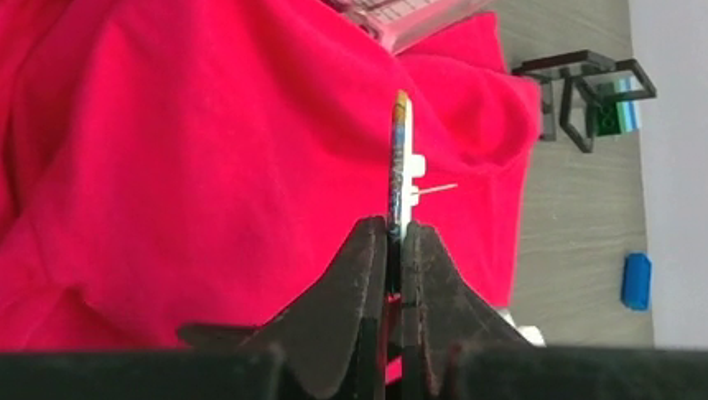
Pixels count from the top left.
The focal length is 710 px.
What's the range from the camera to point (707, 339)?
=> 36.0 inches
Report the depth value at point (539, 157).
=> 28.1 inches
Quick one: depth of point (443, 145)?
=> 19.9 inches
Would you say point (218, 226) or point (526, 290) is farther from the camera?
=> Point (526, 290)
